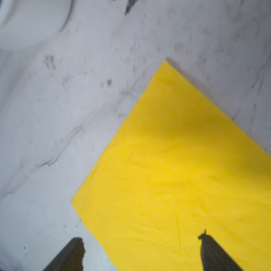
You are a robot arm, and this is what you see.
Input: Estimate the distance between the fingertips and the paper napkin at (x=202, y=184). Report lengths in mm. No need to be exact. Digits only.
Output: 78
